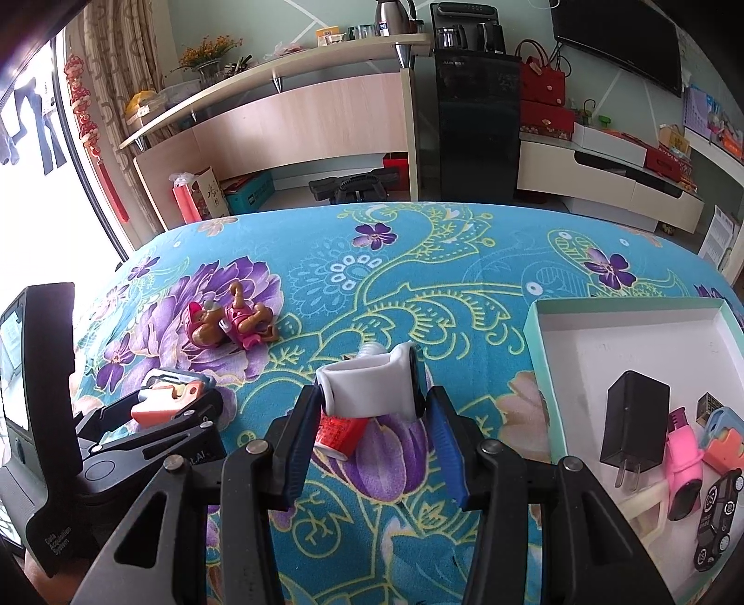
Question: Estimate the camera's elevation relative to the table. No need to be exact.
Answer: approximately 157 mm

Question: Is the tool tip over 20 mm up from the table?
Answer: yep

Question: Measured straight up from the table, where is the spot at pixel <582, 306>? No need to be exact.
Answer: approximately 21 mm

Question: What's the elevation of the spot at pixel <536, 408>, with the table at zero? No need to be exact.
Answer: approximately 0 mm

